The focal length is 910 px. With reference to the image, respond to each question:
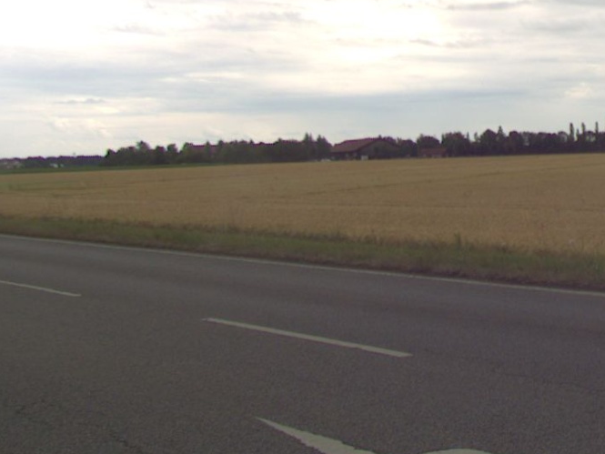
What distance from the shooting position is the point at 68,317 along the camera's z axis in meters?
10.5

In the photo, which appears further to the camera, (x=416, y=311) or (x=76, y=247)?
(x=76, y=247)

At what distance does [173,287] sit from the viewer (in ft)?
43.4

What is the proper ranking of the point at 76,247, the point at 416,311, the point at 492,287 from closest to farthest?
the point at 416,311, the point at 492,287, the point at 76,247

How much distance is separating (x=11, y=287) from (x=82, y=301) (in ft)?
8.30

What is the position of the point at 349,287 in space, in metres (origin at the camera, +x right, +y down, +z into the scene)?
(0.67, 0.79, 12.55)

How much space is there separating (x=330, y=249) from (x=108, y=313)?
6986mm

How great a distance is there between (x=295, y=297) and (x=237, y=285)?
5.25 feet

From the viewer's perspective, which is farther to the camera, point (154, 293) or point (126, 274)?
point (126, 274)

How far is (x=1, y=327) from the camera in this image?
1014 cm

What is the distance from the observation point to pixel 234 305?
11.0 m

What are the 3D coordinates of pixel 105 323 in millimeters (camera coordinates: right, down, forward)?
(-1944, 942, 10124)

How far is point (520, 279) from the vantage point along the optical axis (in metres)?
11.8

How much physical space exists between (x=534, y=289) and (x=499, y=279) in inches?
33.5

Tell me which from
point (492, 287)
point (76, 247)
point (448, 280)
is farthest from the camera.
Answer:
point (76, 247)

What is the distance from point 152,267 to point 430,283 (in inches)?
228

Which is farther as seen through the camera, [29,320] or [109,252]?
[109,252]

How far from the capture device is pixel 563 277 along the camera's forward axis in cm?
1150

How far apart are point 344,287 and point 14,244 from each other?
533 inches

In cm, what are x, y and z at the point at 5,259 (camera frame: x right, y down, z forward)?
(-544, 55, 1905)

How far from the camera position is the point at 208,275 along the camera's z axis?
1483 cm

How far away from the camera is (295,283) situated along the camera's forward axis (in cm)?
1315

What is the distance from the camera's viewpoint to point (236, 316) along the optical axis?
10.2 metres
